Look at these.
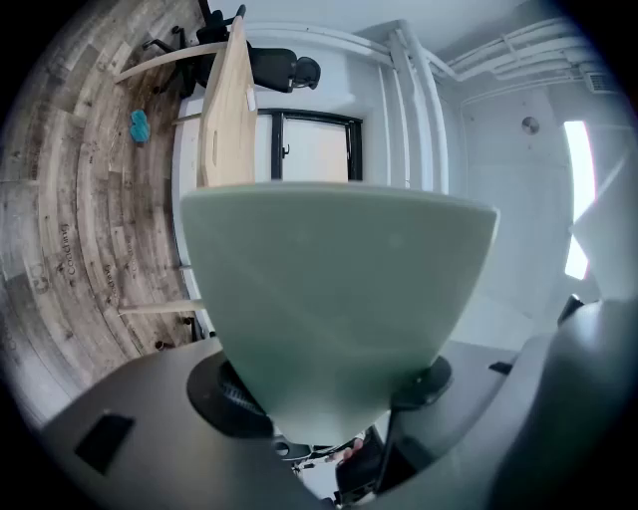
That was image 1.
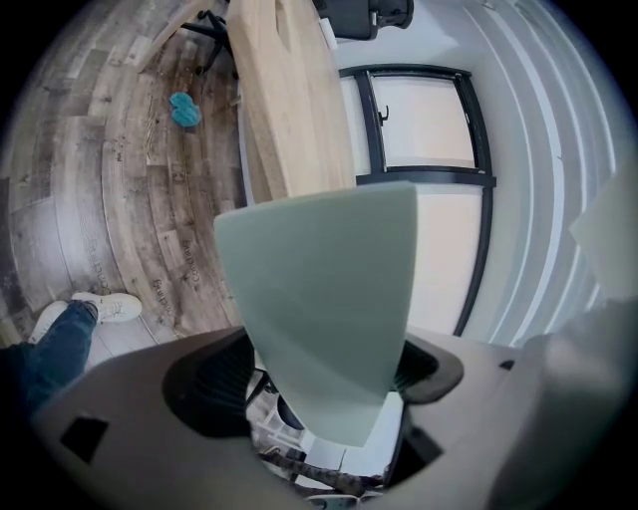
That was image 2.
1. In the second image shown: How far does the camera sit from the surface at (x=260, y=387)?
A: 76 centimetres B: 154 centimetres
A
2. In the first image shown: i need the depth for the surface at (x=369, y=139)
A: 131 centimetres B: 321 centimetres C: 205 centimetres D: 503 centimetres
A
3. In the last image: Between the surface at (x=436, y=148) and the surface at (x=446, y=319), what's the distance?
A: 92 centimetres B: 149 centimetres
B
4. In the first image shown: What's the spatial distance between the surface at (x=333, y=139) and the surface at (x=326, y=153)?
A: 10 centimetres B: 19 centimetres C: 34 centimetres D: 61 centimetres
B
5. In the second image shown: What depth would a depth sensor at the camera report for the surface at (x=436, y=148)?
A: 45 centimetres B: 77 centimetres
B
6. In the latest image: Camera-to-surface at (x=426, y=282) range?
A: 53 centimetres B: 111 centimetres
B
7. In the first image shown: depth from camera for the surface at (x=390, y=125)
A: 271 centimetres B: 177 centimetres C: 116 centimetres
C
